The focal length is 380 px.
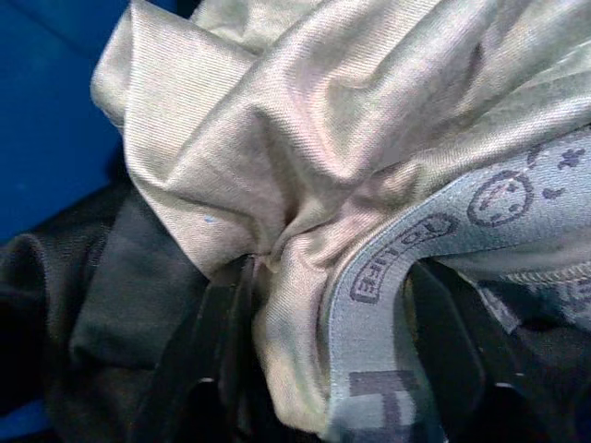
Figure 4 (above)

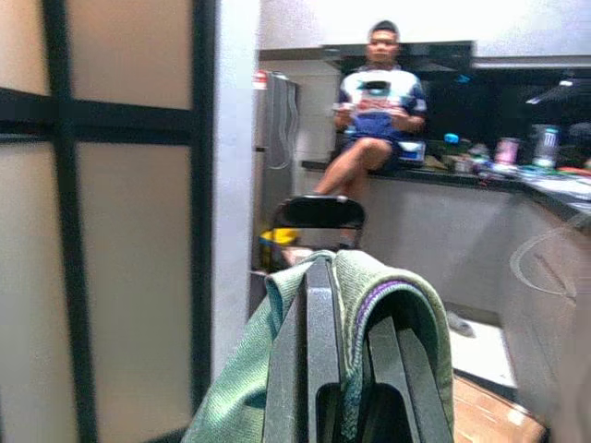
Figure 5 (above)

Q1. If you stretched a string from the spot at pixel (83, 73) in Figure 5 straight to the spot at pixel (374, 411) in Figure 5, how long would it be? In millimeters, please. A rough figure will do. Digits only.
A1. 914

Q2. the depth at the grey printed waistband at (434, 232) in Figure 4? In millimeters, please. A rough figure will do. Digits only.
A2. 92

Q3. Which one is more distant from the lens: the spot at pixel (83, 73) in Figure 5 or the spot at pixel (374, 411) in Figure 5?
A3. spot at pixel (83, 73) in Figure 5

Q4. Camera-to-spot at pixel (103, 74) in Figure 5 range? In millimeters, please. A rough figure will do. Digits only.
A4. 803

